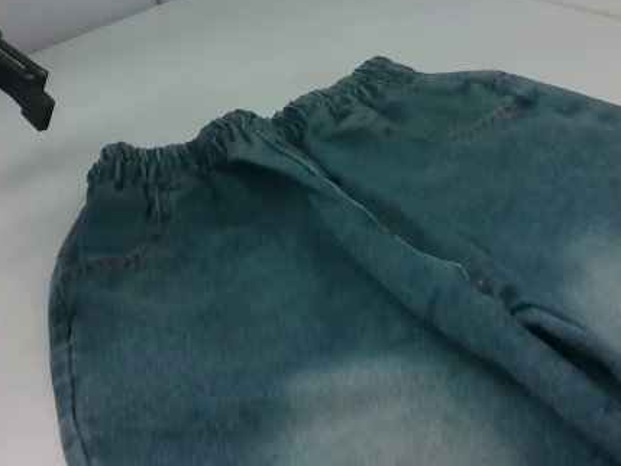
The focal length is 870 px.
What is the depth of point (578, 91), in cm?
56.4
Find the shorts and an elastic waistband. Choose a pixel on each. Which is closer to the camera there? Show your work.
Shorts: at (410, 269), depth: about 43.7 cm
Elastic waistband: at (125, 165), depth: about 60.8 cm
Comparison: 43.7 < 60.8
Closer to the camera: shorts
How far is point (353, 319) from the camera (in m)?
0.42
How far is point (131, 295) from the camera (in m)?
0.49
